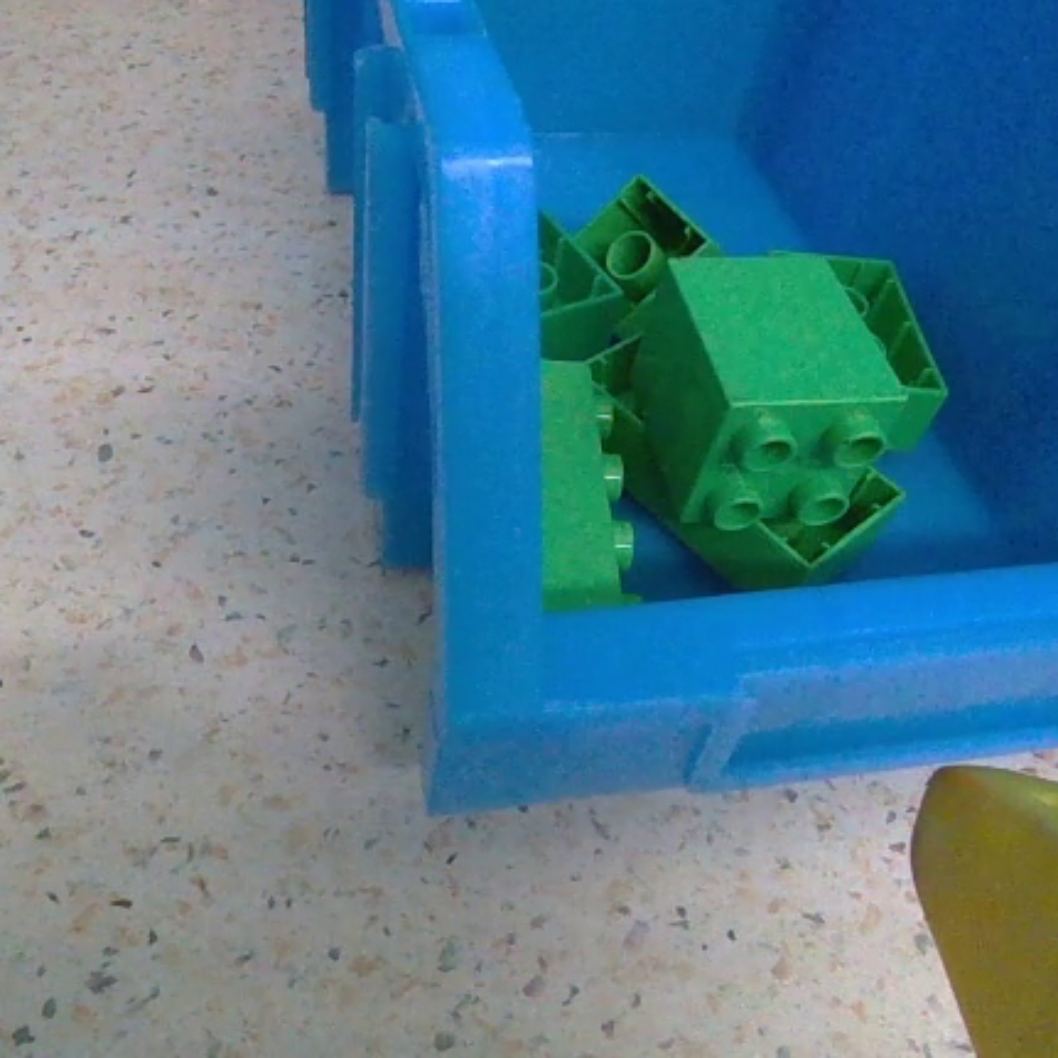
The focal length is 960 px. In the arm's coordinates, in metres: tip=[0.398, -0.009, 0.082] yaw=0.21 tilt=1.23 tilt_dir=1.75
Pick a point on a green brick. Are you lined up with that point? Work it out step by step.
Green brick: pixel (772, 396)
Spot straight below the gripper: (399, 1010)
Offset right in the picture ≈ 0.055 m
Offset up in the picture ≈ 0.077 m
Picture right, in the arm's axes = (cos(yaw), sin(yaw)) = (cos(0.21), sin(0.21)) = (0.978, 0.208)
Picture up, in the arm's axes = (-sin(yaw), cos(yaw)) = (-0.208, 0.978)
Move = offset right × picture right + offset up × picture up = 0.055 × (0.978, 0.208) + 0.077 × (-0.208, 0.978) = (0.038, 0.087) m
Goal = tip + move = (0.398, -0.009) + (0.038, 0.087) = (0.436, 0.078) m
Length of the move = √(0.038² + 0.087²) = 0.095 m
Lined up (within 0.02 m)? 0.095 ≥ 0.02, so no
